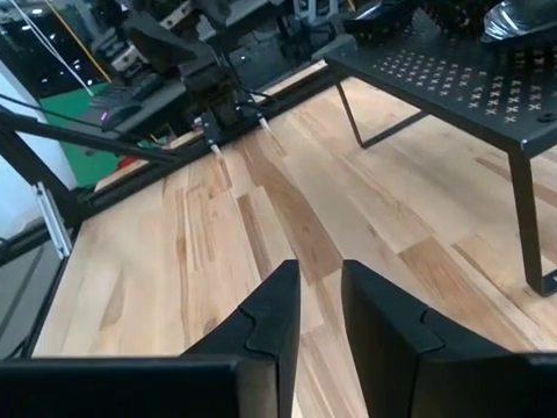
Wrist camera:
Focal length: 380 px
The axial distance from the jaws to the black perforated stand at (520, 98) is 0.141 meters.
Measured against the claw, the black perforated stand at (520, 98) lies right.
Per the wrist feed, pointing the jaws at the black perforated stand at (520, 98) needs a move up.
